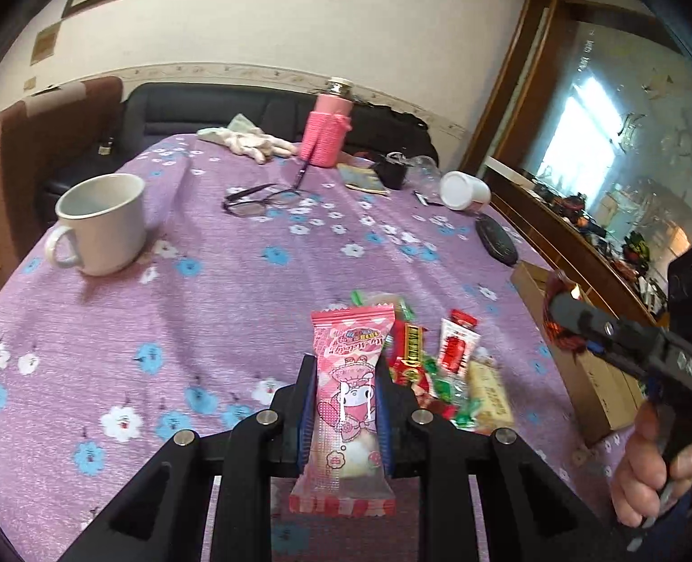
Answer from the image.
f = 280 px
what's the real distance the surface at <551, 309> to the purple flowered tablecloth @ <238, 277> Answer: About 0.230 metres.
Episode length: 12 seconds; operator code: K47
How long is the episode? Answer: The episode is 12 seconds long.
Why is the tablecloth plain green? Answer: It isn't; the tablecloth is purple with blue and white flowers.
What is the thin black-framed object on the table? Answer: A pair of glasses.
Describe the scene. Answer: A black gripper holds a pink cartoon snack packet over a table with a purple floral cloth. Small wrapped snacks, a mug, glasses and a pink-sleeved flask are on the table, with a dark sofa behind it. At the right, a hand holds another dark gripper-like device.
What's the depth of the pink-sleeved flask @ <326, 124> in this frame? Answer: Looks like 0.464 metres.
